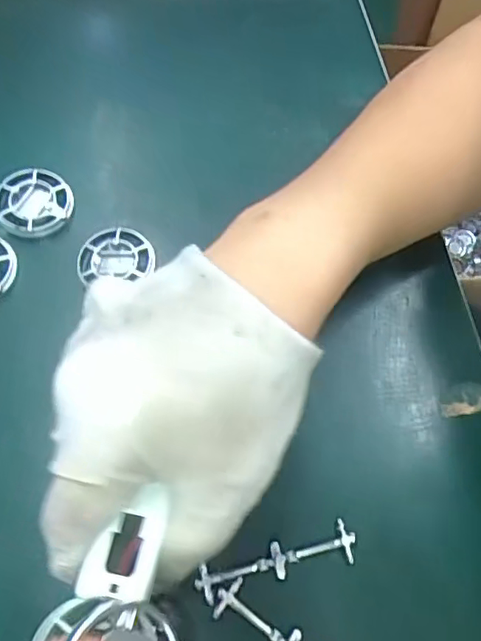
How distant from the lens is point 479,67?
294mm

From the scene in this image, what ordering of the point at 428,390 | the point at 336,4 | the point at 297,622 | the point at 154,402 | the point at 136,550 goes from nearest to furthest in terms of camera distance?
the point at 154,402 < the point at 136,550 < the point at 297,622 < the point at 428,390 < the point at 336,4

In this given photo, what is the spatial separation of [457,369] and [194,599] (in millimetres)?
171

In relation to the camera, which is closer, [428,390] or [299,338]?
[299,338]

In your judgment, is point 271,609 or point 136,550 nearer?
point 136,550

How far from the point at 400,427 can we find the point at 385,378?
0.086ft

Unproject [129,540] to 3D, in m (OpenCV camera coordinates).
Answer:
(-0.039, 0.077, 0.208)

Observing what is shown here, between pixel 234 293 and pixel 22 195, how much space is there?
0.174 metres

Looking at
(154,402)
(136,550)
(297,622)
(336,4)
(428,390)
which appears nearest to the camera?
(154,402)

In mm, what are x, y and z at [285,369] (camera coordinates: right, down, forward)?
(16, 17, 203)

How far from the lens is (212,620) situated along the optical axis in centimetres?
25.0

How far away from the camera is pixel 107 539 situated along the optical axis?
0.207 meters

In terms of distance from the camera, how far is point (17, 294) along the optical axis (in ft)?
1.037

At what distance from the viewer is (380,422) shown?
0.300m

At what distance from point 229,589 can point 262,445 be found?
8.9 centimetres

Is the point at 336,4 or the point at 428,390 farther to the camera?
the point at 336,4

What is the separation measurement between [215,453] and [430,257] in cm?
19.1

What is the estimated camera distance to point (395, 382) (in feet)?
0.987

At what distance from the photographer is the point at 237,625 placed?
9.85 inches

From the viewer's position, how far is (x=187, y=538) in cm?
20.8

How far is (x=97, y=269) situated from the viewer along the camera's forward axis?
30.4cm

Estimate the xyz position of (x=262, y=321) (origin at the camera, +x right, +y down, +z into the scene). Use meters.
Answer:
(0.008, 0.000, 0.201)

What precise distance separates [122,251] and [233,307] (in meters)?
0.126
